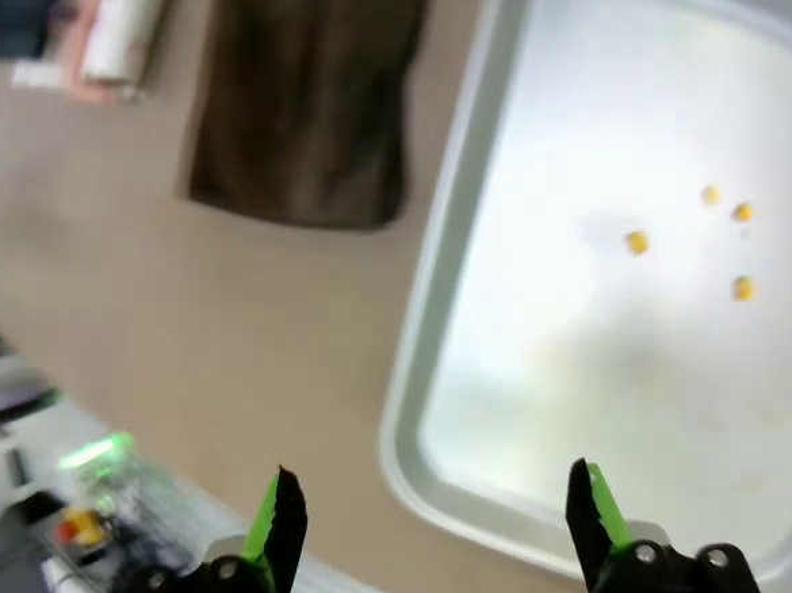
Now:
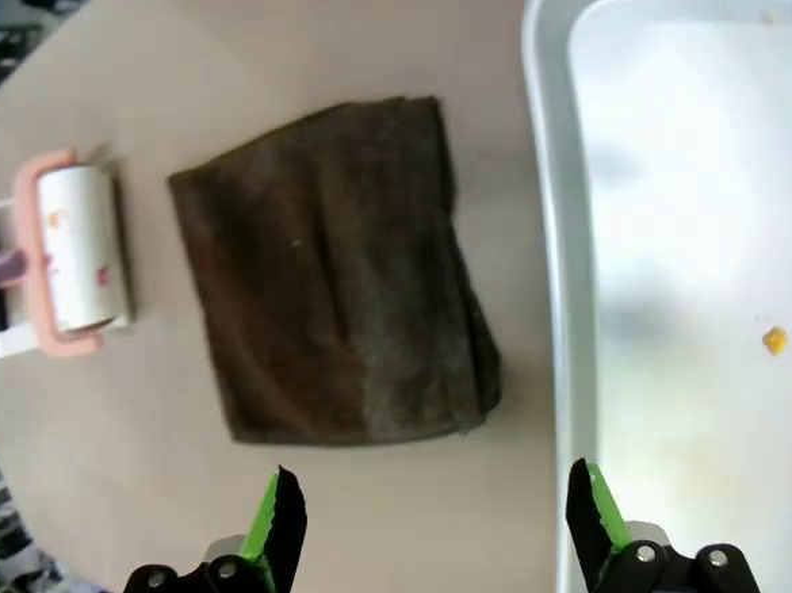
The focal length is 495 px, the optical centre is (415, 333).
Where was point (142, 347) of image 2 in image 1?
[139, 116]
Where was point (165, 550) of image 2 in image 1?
[80, 310]
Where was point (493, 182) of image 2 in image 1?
[451, 51]
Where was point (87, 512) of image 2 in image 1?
[25, 268]
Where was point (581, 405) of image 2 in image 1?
[454, 224]
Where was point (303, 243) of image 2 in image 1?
[298, 55]
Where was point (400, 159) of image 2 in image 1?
[391, 14]
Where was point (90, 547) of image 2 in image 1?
[13, 306]
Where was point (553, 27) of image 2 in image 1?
out of view
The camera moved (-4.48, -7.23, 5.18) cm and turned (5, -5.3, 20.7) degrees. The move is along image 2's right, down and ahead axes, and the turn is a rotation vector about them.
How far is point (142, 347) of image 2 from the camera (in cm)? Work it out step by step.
Match in image 1: (139, 116)
Lens distortion: too large to triangulate
Estimated depth ≈ 31.6 cm
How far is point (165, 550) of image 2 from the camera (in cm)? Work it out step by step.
Match in image 1: (80, 310)
Lens distortion: too large to triangulate
Estimated depth ≈ 37.7 cm
